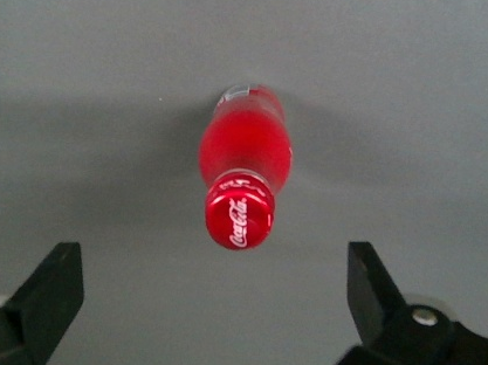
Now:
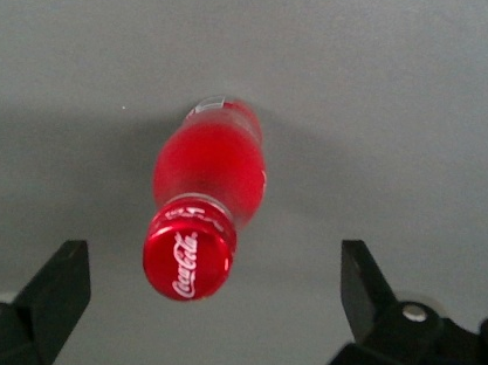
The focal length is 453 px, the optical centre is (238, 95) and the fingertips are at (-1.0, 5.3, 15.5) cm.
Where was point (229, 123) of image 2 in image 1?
[258, 109]
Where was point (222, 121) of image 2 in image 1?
[252, 107]
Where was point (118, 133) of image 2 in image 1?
[157, 122]
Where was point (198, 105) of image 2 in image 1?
[226, 93]
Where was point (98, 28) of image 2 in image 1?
[133, 30]
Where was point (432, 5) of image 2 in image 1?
out of view
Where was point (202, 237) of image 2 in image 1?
[250, 201]
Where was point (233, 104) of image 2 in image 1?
[258, 91]
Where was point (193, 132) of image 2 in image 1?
[230, 119]
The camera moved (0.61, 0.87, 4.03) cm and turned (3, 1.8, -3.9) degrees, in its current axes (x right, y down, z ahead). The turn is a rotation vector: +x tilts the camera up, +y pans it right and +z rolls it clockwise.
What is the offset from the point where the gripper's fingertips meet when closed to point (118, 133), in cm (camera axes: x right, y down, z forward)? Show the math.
Match in image 1: (157, 122)
Lens distortion: small
With the camera's turn undone = (157, 122) rotated by (-3, -1.8, 3.9) degrees = (139, 140)
Disparity in x = 139 - 118 = 21 px
Pixels from centre = 139 - 238 = -99 px
Depth = (focal length * move right - pixels from centre * move ahead) / disparity = (453 * 0.61 - (-99) * 4.03) / 21 = (276.33 - (-398.97)) / 21 = 675.3 / 21 = 32.2 cm
Right of the camera = (x - centre x) * depth / focal length = (118 - 238) * 32.2 / 453 = -8.5 cm
Down from the camera = (y - centre y) * depth / focal length = (133 - 95) * 32.2 / 453 = 2.7 cm
From the fingertips = (right, down, depth) - fingertips = (-8.5, 2.7, 32.2) - (-1.0, 5.3, 15.5) = (-7.5, -2.6, 16.7) cm
If I closed now, would that point be between the fingertips? no
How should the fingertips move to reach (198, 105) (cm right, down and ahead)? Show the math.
Match in image 1: (226, 93)
Lens distortion: small
With the camera's turn undone = (226, 93) rotated by (-3, -1.8, 3.9) degrees = (211, 115)
Disparity in x = 211 - 198 = 13 px
Pixels from centre = 211 - 238 = -27 px
Depth = (focal length * move right - pixels from centre * move ahead) / disparity = (453 * 0.61 - (-27) * 4.03) / 13 = (276.33 - (-108.81)) / 13 = 385.14 / 13 = 29.6 cm
Right of the camera = (x - centre x) * depth / focal length = (198 - 238) * 29.6 / 453 = -2.6 cm
Down from the camera = (y - centre y) * depth / focal length = (105 - 95) * 29.6 / 453 = 0.7 cm
From the fingertips = (right, down, depth) - fingertips = (-2.6, 0.7, 29.6) - (-1.0, 5.3, 15.5) = (-1.6, -4.6, 14.1) cm
If I closed now, would that point be between the fingertips? no
